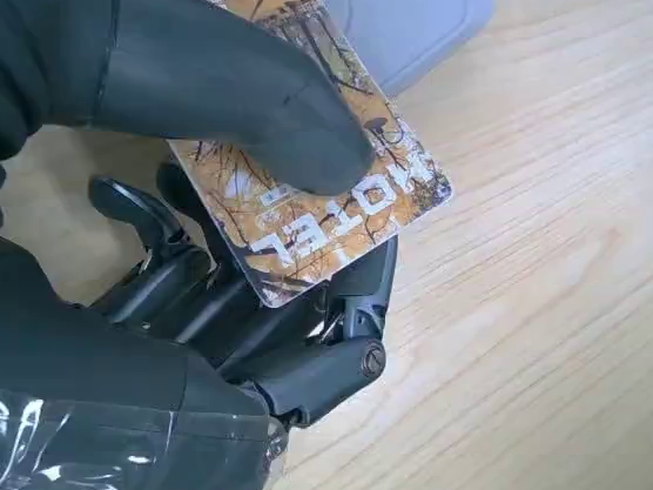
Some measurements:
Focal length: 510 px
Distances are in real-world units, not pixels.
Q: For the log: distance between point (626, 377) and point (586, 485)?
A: I'd say 5.8 cm.
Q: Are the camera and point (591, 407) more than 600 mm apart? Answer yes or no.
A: no
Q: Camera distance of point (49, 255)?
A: Point (49, 255) sits about 16.2 cm away.
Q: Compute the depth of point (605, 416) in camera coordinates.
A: Point (605, 416) sits about 24.9 cm away.
